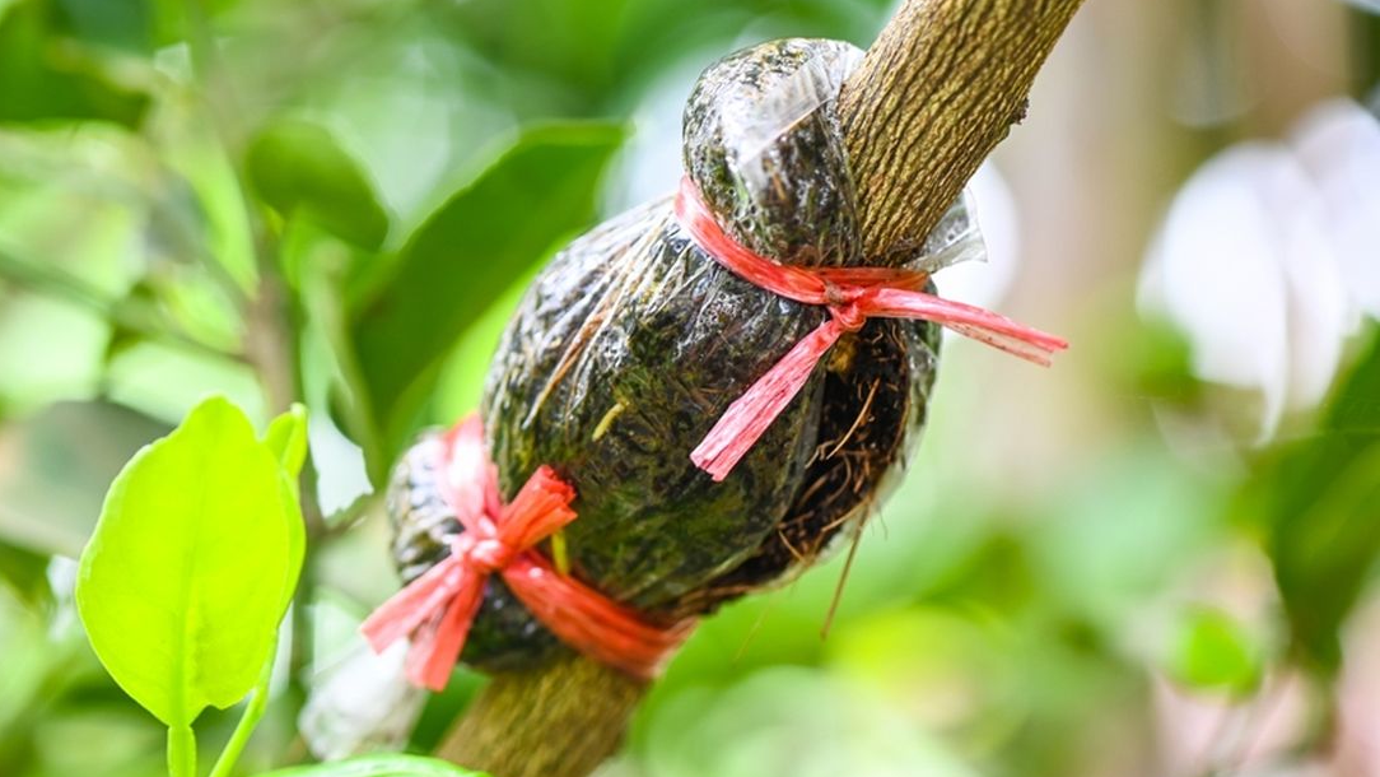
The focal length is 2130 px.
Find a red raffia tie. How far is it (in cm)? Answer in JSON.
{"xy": [843, 319], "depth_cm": 32.7}
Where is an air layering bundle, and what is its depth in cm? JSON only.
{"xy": [682, 395], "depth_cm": 33.7}
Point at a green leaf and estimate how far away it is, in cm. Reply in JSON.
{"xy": [191, 566], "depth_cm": 31.8}
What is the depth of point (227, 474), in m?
0.313
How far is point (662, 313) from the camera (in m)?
0.336
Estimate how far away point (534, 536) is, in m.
0.364
